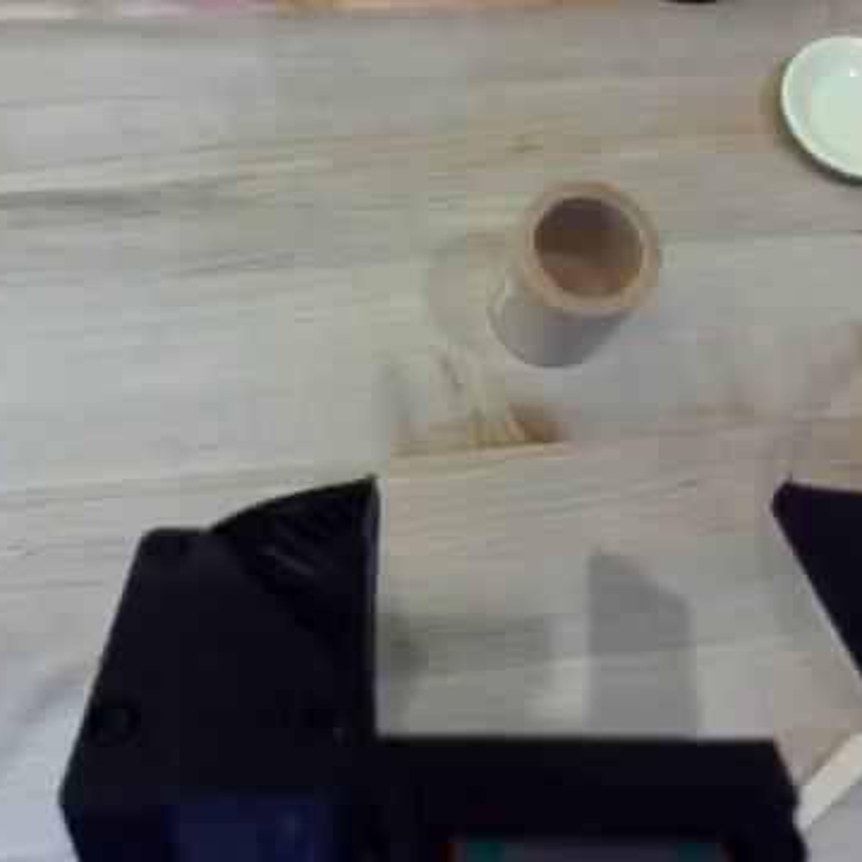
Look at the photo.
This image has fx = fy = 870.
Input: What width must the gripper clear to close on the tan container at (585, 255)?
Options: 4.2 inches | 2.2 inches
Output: 2.2 inches
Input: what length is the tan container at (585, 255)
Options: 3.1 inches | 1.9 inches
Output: 3.1 inches
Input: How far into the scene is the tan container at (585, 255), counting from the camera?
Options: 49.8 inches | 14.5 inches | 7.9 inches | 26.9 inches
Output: 14.5 inches
